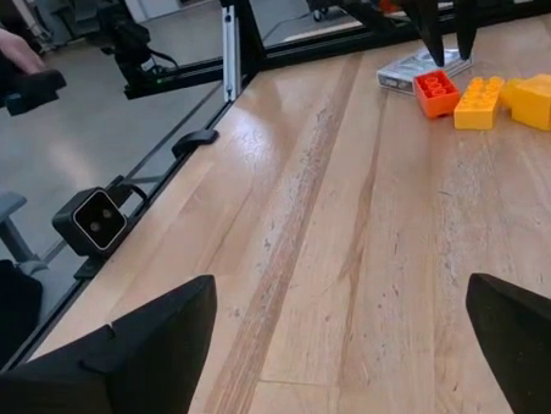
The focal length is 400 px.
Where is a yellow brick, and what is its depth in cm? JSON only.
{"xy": [543, 92], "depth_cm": 31.8}
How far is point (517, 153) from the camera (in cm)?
31.4
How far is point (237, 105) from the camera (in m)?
0.575
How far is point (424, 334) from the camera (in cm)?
21.5
